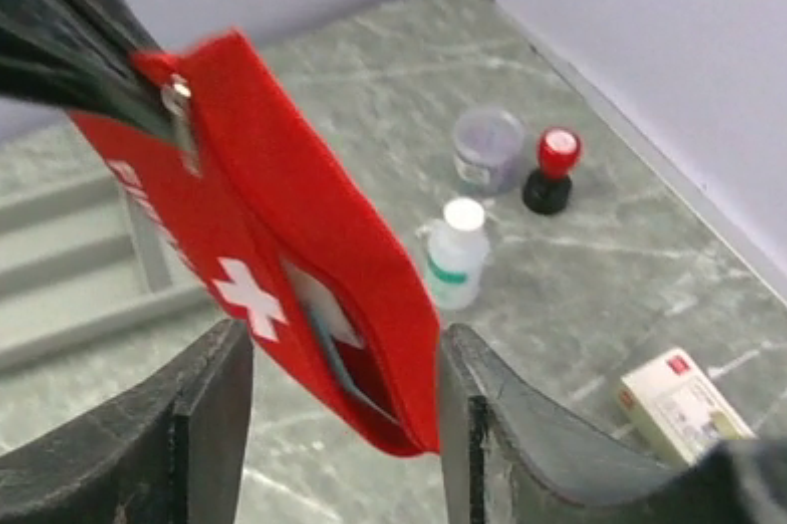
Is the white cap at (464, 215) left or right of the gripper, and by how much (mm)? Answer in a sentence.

The side-to-side move that centers the gripper on the white cap at (464, 215) is 66 millimetres to the right.

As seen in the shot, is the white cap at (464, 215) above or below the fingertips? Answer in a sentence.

The white cap at (464, 215) appears above the fingertips in the shot.

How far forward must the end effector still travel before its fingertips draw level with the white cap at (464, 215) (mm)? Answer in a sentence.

The fingertips would draw level with the white cap at (464, 215) after a forward move of 289 millimetres.

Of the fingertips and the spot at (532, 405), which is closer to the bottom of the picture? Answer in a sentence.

The spot at (532, 405) is closer to the bottom edge than the fingertips.

